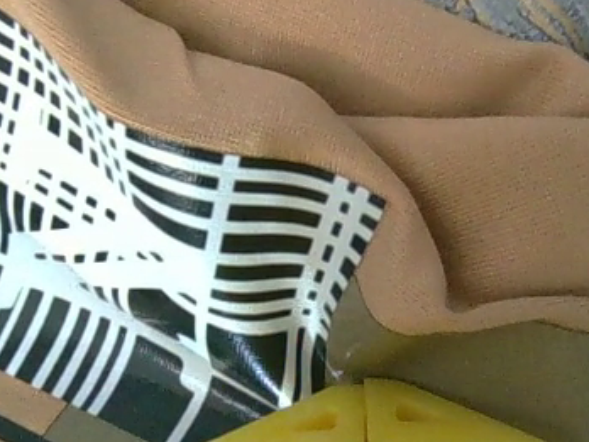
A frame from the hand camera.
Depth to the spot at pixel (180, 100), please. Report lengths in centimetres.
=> 7.9 centimeters
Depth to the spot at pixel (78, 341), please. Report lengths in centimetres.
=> 9.9 centimeters
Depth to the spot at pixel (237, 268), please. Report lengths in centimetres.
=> 8.3 centimeters
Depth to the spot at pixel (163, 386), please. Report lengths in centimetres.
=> 9.4 centimeters
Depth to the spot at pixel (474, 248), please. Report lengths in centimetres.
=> 7.3 centimeters
